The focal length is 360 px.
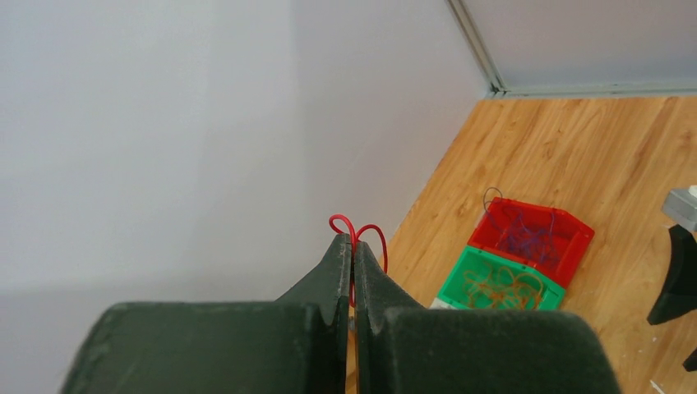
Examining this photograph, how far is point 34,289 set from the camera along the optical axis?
0.537 meters

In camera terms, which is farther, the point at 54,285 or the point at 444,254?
the point at 444,254

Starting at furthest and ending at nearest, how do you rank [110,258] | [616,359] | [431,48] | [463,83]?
1. [463,83]
2. [431,48]
3. [110,258]
4. [616,359]

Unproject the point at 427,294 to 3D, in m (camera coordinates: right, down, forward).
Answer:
(0.160, 0.206, 0.778)

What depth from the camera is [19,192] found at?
0.503 meters

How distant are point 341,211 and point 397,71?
0.365 metres

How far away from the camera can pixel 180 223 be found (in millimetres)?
641

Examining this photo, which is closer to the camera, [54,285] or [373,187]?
[54,285]

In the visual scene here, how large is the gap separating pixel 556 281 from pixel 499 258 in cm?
9.8

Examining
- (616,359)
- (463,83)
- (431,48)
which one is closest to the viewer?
(616,359)

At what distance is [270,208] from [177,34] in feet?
1.154

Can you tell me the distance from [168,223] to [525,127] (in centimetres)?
83.4

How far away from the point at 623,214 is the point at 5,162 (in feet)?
3.232

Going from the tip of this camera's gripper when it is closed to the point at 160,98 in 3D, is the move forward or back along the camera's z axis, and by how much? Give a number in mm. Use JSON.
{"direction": "forward", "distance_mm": 434}

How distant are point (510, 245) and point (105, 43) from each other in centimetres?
79.6

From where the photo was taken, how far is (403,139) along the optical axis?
2.994ft

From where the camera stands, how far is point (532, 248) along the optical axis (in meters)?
0.698

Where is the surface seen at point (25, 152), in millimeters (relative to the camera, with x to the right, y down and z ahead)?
(-469, -69, 499)

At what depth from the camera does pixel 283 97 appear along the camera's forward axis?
70.6cm

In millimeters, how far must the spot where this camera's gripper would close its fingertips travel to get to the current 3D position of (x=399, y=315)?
115

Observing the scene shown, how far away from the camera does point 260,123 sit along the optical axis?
27.16 inches

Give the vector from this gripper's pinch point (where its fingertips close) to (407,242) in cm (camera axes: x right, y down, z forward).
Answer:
(13.6, 8.9, 76.4)

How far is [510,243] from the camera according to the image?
0.733 metres

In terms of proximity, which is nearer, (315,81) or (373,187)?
(315,81)

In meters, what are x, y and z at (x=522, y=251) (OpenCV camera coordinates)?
(0.335, 0.102, 0.706)

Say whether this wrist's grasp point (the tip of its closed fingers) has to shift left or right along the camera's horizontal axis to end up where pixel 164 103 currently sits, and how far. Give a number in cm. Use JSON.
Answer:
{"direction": "left", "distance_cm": 31.7}

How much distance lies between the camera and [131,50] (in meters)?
0.547
